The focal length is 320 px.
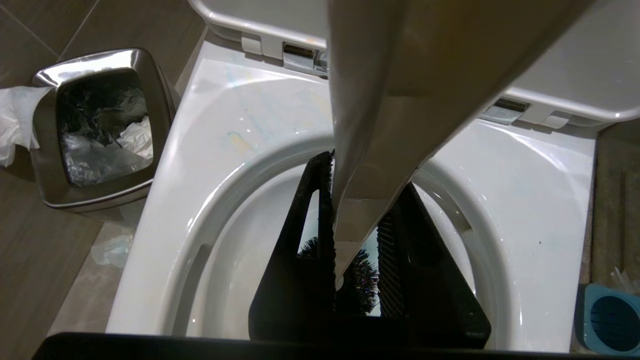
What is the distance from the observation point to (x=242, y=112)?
310 mm

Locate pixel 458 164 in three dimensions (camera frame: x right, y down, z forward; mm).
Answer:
(130, -16, 302)

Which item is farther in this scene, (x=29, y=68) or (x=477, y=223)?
(x=29, y=68)

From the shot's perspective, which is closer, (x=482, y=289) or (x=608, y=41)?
(x=608, y=41)

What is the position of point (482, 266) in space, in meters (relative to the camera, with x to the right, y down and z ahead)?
(0.159, 0.083, 0.312)

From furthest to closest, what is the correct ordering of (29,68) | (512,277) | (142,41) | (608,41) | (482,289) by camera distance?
(142,41) → (29,68) → (482,289) → (512,277) → (608,41)

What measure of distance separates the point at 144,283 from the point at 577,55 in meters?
0.386

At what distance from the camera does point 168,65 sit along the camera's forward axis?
75.0 cm

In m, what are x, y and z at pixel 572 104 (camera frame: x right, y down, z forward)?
(0.217, -0.067, 0.273)

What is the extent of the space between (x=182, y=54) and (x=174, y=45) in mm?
41

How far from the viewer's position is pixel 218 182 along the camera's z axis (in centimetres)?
29.4

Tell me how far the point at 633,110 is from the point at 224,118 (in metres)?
0.354

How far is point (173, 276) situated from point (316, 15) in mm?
250

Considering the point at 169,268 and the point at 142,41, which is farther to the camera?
the point at 142,41

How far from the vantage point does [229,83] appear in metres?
0.316

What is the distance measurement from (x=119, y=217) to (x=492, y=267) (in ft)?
1.760

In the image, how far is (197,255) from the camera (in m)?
0.304

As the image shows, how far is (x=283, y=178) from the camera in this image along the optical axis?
14.29 inches

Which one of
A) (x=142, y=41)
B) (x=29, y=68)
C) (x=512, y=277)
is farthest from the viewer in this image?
(x=142, y=41)

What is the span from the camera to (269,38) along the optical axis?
293mm

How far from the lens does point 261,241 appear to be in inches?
15.10

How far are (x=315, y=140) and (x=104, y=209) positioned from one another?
35.3 centimetres

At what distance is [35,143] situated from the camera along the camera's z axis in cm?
42.0
